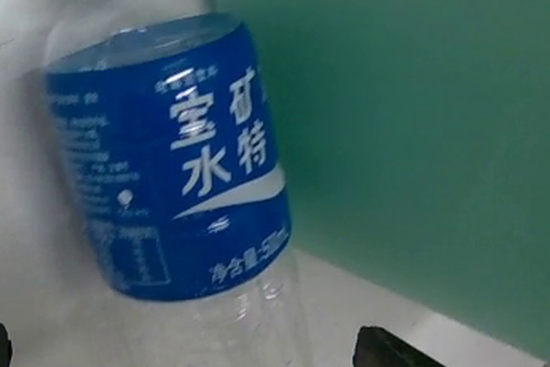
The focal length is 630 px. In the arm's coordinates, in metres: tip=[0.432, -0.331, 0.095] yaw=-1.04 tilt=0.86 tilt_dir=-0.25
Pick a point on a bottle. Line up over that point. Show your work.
Bottle: at (188, 198)
Going straight down, the gripper lands at: (42, 265)
Gap right in the image ~ 0.020 m
Gap up in the image ~ 0.028 m
Image right, in the arm's axes = (cos(yaw), sin(yaw)) = (cos(-1.04), sin(-1.04)) = (0.506, -0.862)
Image up, in the arm's axes = (-sin(yaw), cos(yaw)) = (0.862, 0.506)
Move = gap right * image right + gap up * image up = 0.020 * (0.506, -0.862) + 0.028 * (0.862, 0.506) = (0.034, -0.003) m
New position = tip + move = (0.432, -0.331) + (0.034, -0.003) = (0.466, -0.334) m
Distance to move = sqrt(0.034**2 + (-0.003)**2) = 0.034 m
Lined up before moving (within 0.02 m)? 0.034 >= 0.02, so no
